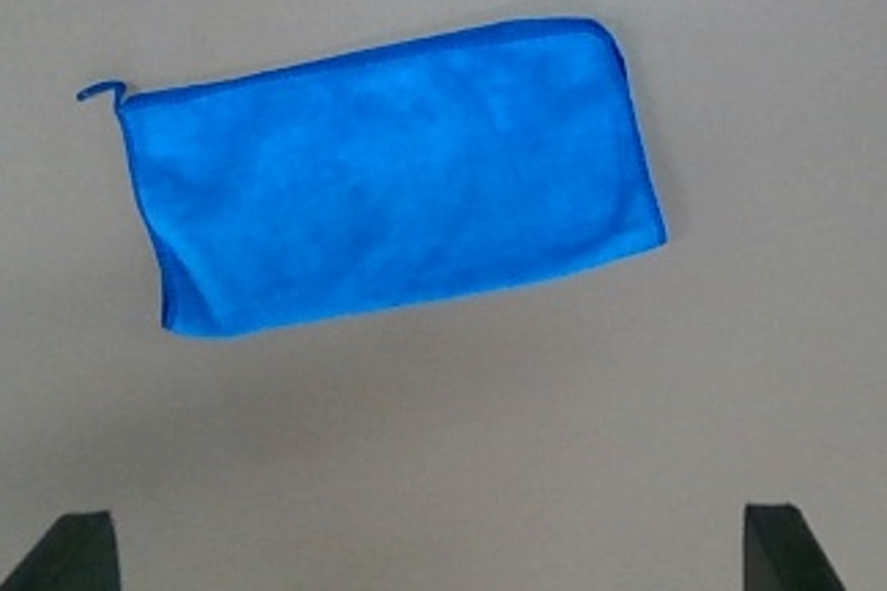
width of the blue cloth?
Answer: About 14.8 cm, judging by the image.
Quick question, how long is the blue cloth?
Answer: Best guess, 28.9 cm.
